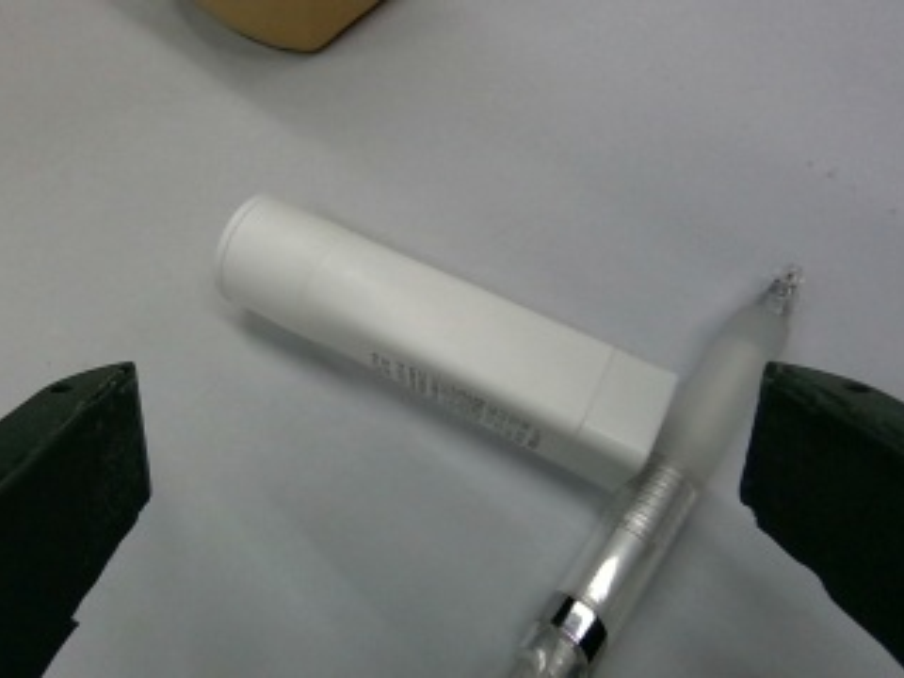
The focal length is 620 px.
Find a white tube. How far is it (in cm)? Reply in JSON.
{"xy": [535, 379], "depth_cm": 10.4}
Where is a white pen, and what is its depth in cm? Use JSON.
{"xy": [591, 603], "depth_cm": 9.7}
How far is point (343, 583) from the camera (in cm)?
11.0
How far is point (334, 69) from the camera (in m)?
0.172
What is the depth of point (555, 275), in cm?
13.6
